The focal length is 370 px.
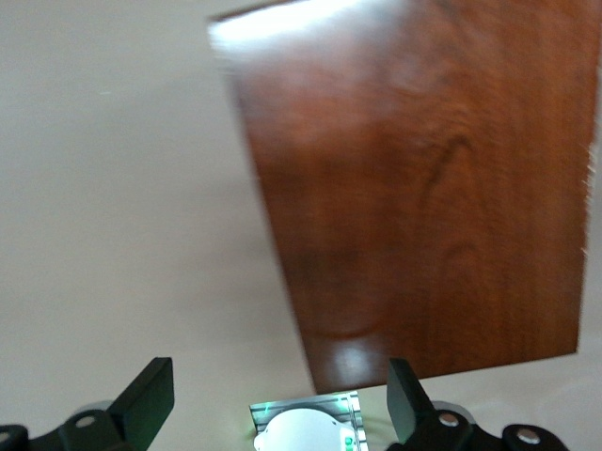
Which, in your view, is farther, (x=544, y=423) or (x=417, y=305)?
(x=544, y=423)

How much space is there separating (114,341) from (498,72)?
643mm

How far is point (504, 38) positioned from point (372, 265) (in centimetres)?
19.0

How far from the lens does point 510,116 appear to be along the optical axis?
0.862ft

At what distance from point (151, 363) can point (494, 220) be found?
0.881ft

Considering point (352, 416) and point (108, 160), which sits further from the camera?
point (352, 416)

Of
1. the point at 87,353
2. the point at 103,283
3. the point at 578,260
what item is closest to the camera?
the point at 578,260

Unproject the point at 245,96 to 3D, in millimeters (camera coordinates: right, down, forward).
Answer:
(-42, -96, 261)

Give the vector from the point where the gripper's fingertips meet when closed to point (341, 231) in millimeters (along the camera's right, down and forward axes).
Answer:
(41, -61, 135)

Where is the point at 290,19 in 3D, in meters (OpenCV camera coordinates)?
(-0.009, -0.141, 0.243)

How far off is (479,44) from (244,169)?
0.320m

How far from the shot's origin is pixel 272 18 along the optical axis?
0.243m

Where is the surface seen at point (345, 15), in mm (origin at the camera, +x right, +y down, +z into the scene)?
(28, -143, 242)

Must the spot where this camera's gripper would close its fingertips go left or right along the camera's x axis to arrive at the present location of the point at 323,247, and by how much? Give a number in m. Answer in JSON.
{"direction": "right", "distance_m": 0.026}

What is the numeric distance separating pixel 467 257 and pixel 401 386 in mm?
212

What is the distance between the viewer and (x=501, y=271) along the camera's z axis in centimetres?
31.2

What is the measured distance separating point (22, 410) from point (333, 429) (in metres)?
0.568

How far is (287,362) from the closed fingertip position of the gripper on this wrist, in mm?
477

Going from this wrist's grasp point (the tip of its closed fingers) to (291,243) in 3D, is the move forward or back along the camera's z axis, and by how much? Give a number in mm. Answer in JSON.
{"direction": "forward", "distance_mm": 140}

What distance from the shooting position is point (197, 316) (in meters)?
0.581

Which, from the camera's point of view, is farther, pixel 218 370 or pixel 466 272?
pixel 218 370

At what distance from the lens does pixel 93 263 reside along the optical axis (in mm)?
548

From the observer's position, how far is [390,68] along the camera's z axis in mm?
253

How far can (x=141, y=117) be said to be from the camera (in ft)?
1.536

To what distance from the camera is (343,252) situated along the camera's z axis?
307 mm

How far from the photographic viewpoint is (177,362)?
616mm

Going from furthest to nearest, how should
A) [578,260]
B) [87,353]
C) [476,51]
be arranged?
[87,353]
[578,260]
[476,51]
